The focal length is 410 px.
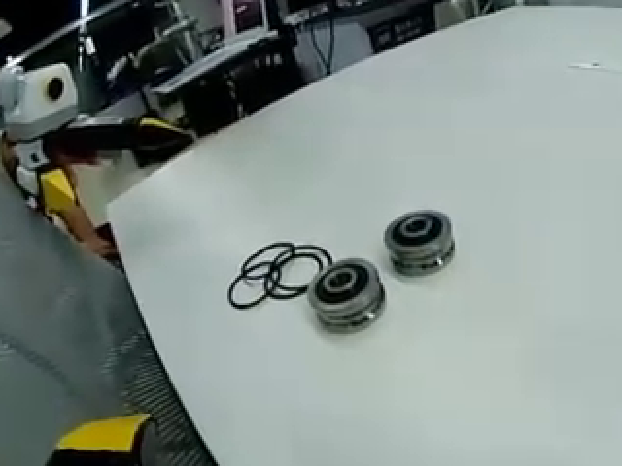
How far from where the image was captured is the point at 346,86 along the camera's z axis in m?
0.657

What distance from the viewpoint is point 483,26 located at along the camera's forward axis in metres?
0.819

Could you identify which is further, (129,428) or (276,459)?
(276,459)

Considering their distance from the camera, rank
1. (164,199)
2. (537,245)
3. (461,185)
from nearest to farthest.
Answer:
(537,245)
(461,185)
(164,199)

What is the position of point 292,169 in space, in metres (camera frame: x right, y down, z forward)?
(-0.020, -0.067, 0.434)

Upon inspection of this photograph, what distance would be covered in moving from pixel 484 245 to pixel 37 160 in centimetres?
40.7

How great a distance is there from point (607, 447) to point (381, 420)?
9.8cm

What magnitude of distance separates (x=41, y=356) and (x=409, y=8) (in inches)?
100.74

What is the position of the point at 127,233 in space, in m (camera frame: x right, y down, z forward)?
(-0.228, 0.001, 0.474)

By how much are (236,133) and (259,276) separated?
0.419 m

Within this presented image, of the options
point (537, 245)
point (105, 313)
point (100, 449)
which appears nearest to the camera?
point (100, 449)

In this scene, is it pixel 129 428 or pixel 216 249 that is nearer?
pixel 129 428

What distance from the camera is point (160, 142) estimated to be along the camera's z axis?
0.424 metres

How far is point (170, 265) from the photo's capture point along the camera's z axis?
14.32 inches

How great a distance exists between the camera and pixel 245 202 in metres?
0.408

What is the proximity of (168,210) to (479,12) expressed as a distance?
2.517 m

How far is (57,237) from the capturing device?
34.8cm

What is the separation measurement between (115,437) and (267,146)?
1.537 feet

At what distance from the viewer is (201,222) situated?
0.412 m

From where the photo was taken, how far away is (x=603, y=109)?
31.9 centimetres

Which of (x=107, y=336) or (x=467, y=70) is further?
(x=467, y=70)

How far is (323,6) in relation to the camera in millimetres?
2825

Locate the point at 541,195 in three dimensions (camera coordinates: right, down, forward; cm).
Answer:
(15.8, -2.7, 25.2)
